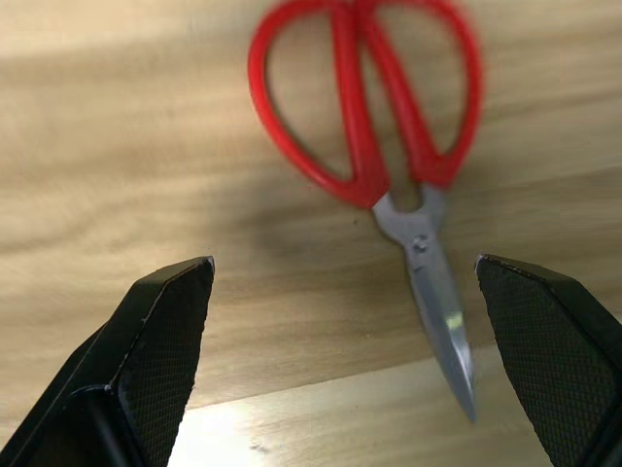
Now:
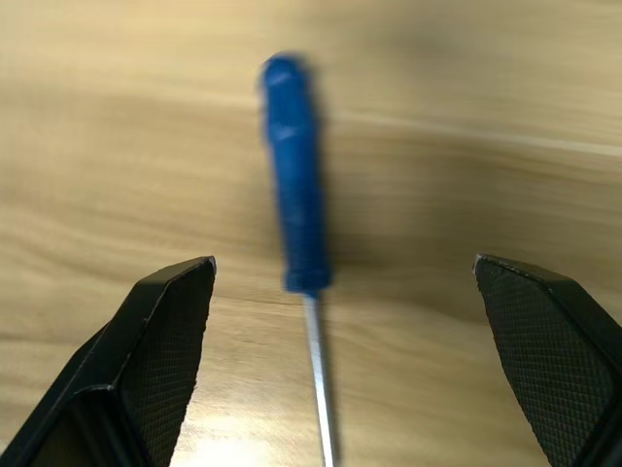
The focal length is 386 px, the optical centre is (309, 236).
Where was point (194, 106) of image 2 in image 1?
out of view
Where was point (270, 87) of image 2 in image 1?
out of view
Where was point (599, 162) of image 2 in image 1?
[120, 53]
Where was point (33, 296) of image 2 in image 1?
out of view
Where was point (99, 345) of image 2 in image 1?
on the gripper
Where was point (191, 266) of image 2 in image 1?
on the gripper
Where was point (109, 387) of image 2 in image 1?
on the gripper
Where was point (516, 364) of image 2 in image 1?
on the gripper
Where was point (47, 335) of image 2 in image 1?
out of view
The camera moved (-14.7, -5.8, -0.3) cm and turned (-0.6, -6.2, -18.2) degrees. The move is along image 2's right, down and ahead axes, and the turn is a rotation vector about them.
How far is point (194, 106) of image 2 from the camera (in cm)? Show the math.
Match in image 1: out of view, so can't triangulate
Depth by eye ≈ 15.9 cm
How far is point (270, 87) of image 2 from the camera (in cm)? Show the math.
Match in image 1: out of view, so can't triangulate
Depth by eye ≈ 14.6 cm
